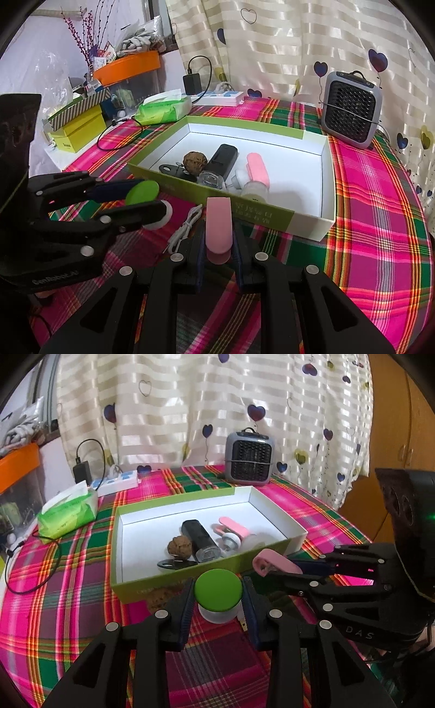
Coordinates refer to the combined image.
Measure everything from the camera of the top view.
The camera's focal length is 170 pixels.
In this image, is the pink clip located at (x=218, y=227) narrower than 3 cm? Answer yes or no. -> Yes
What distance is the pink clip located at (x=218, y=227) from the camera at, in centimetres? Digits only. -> 10.7
